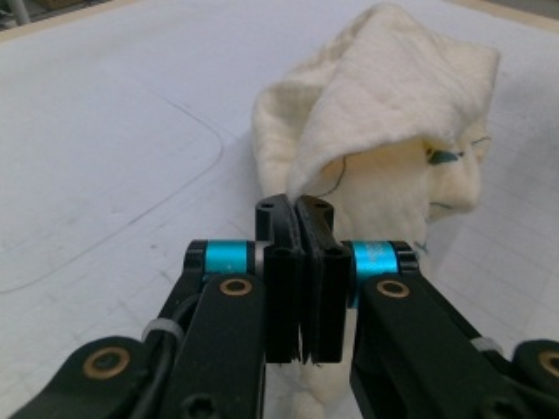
Query: Depth reading at pixel (x=294, y=23)?
(A) 6 inches
(B) 29 inches
(C) 13 inches
(D) 61 inches
Result: (C)
Query: Pick the nearer of pixel (x=227, y=79) and pixel (x=381, y=364).
(A) pixel (x=227, y=79)
(B) pixel (x=381, y=364)
Result: (B)
Query: Estimate the depth separation of pixel (x=558, y=240) relative to pixel (x=220, y=295).
(A) 5 inches
(B) 8 inches
Result: (A)
Query: If you measured from the camera, would pixel (x=152, y=262) or pixel (x=126, y=107) be closer?
(A) pixel (x=126, y=107)
(B) pixel (x=152, y=262)
Result: (B)
